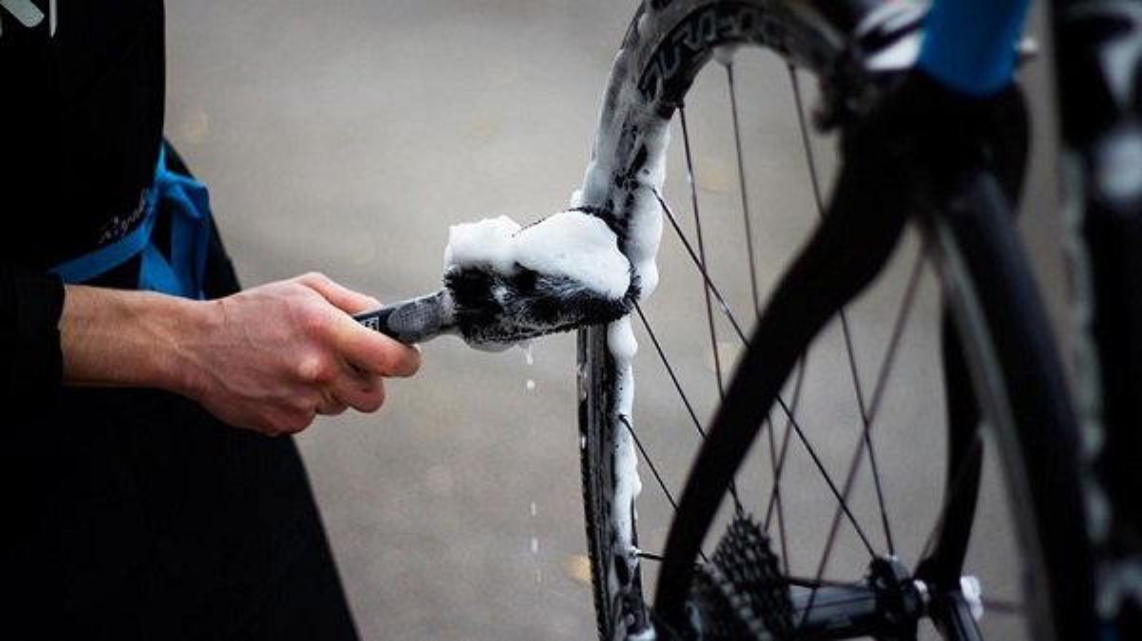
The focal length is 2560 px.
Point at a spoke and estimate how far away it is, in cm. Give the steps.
Pixel: (701, 250)
Edges: (682, 109), (724, 394)
Size in pixels = sqrt((724 - 682)^2 + (394 - 109)^2) = 288 px
True size ≈ 16.9 cm
Distance = focal length * true size / size in pixels = 2560 * 16.9 / 288 = 150.2 cm
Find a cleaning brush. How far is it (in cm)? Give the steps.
Pixel: (518, 284)
Edges: (358, 318), (625, 257)
Size in pixels = sqrt((625 - 358)^2 + (318 - 257)^2) = 274 px
True size ≈ 15.1 cm
Distance = focal length * true size / size in pixels = 2560 * 15.1 / 274 = 141.1 cm
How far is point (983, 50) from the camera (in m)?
1.047
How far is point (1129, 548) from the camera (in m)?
0.977
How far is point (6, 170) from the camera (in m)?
1.511
